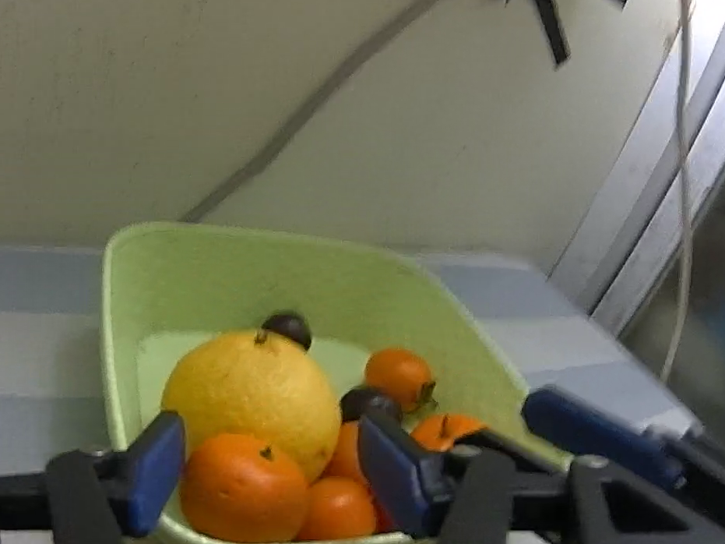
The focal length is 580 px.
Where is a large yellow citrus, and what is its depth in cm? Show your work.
Pixel: (247, 381)
Opposite edges: (170, 378), (339, 418)
Span in pixels = √((339 − 170)² + (418 − 378)²) = 174 px
Physical span ≈ 6.0 cm
Distance = focal length × physical span ÷ span in pixels = 580 × 6.0 ÷ 174 = 20.0 cm
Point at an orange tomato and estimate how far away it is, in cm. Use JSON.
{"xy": [242, 490], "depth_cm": 15.2}
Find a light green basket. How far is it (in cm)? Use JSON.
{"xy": [177, 286], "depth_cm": 27.8}
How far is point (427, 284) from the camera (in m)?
0.300
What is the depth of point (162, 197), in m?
0.344
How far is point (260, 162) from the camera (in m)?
0.357
